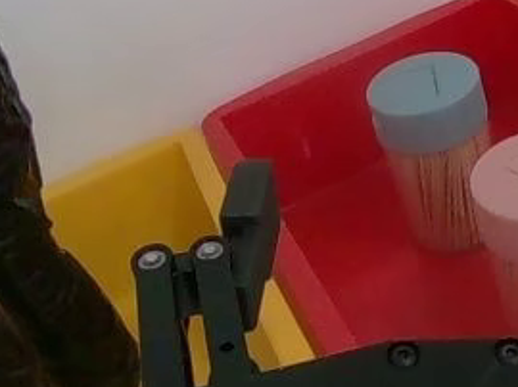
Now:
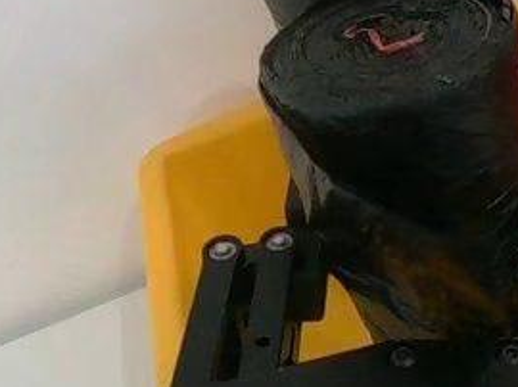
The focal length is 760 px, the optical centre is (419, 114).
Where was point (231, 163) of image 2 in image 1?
out of view
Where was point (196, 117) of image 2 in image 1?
out of view
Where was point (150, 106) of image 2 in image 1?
out of view
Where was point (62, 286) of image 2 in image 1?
out of view
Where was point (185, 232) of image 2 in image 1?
out of view
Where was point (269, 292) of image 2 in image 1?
on the gripper
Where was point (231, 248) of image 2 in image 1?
on the gripper
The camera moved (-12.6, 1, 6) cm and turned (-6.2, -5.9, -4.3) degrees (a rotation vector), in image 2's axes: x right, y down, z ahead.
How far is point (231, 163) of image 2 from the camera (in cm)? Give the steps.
Same point in image 1: out of view, so can't triangulate
Depth by eye ≈ 30.3 cm
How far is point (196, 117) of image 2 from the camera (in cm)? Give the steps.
Same point in image 1: out of view, so can't triangulate
Depth by eye ≈ 31.8 cm
